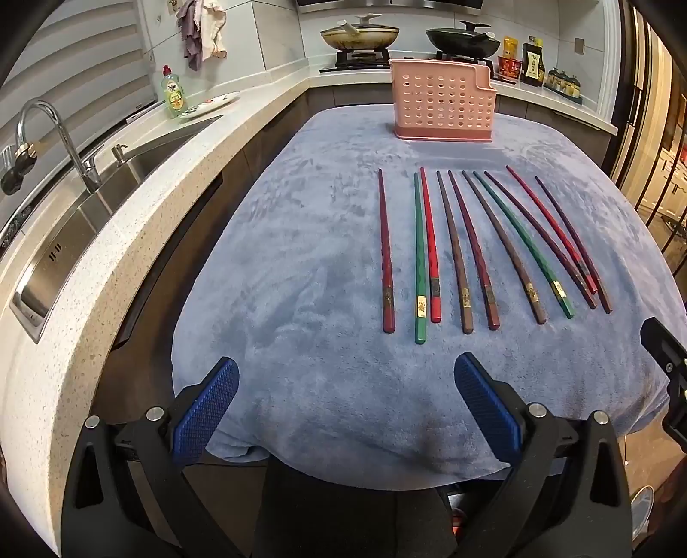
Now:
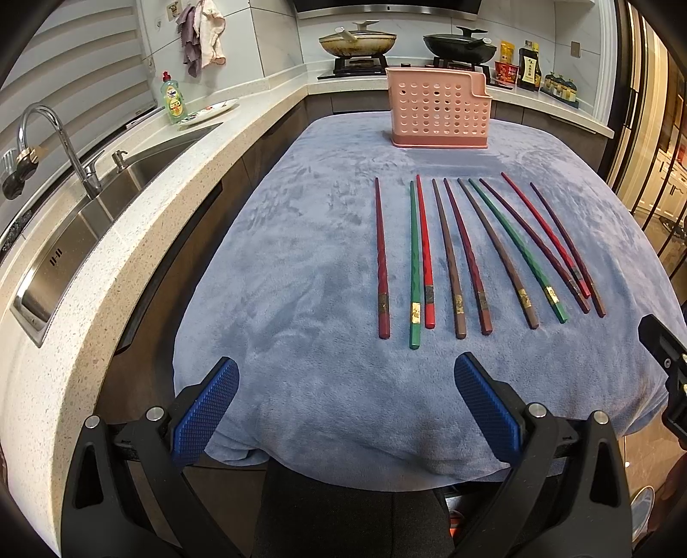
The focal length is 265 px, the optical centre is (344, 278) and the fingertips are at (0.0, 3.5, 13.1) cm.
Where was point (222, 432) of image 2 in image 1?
[223, 430]
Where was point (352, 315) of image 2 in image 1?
[356, 309]
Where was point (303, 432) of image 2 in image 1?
[305, 429]
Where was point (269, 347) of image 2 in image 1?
[269, 343]
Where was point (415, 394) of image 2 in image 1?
[421, 391]
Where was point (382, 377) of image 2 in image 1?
[387, 373]
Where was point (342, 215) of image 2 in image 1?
[345, 207]
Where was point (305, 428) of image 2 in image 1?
[307, 426]
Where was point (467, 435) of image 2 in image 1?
[474, 434]
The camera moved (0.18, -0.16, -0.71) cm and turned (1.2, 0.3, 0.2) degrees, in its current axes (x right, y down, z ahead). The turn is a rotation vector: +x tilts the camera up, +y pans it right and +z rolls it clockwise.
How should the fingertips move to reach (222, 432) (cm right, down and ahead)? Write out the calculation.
Match in image 1: (223, 430)
Lens distortion: too large to triangulate
Depth by eye ≈ 18.7 cm
Right of the camera ≈ -10.8 cm
Down from the camera ≈ 13.7 cm
Offset = (right, down, depth) - fingertips = (-10.8, 13.7, 18.7) - (0.0, 3.5, 13.1) = (-10.8, 10.2, 5.6) cm
If I closed now, would that point be between the fingertips? no
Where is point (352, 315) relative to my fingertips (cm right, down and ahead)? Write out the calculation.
Match in image 1: (356, 309)
Lens distortion: small
With the camera's turn undone = (356, 309) rotated by (-1.2, -0.3, -0.2) degrees = (355, 315)
Parallax in x = 355 - 352 = 3 px, too small to triangulate
Depth by eye ≈ 21.7 cm
Right of the camera = (x - centre x) * depth / focal length = (352 - 344) * 21.7 / 265 = 0.7 cm
Down from the camera = (y - centre y) * depth / focal length = (315 - 278) * 21.7 / 265 = 3.0 cm
Offset = (right, down, depth) - fingertips = (0.7, 3.0, 21.7) - (0.0, 3.5, 13.1) = (0.7, -0.5, 8.6) cm
If I closed now, would that point be between the fingertips? no
